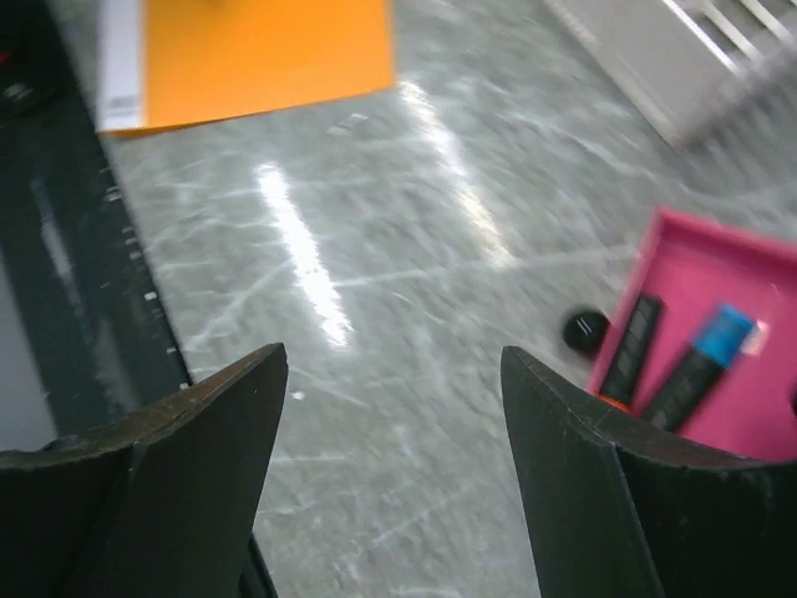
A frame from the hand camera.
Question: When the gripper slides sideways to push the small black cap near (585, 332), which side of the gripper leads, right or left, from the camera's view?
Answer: Right

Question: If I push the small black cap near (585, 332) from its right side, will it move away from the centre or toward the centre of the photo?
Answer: Toward the centre

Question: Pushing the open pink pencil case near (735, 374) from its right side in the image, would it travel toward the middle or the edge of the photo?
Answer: The middle

